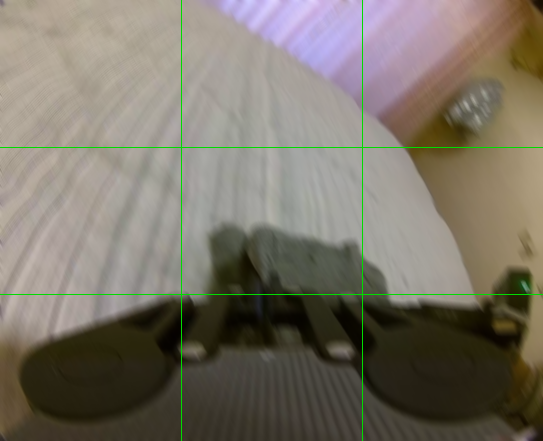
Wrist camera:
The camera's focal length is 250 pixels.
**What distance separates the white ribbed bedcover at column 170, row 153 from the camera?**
21.6 cm

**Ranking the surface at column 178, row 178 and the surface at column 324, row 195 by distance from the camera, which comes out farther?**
The surface at column 324, row 195

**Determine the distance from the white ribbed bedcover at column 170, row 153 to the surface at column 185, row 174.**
2.8 cm

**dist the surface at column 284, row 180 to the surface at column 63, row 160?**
24.2 cm

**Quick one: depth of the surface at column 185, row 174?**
21.3 cm

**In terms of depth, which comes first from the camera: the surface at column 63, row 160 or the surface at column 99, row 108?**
The surface at column 63, row 160

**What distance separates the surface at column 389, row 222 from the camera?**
47.4 cm

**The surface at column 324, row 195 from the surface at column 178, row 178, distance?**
21.7 cm

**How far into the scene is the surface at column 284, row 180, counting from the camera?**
30.8 cm

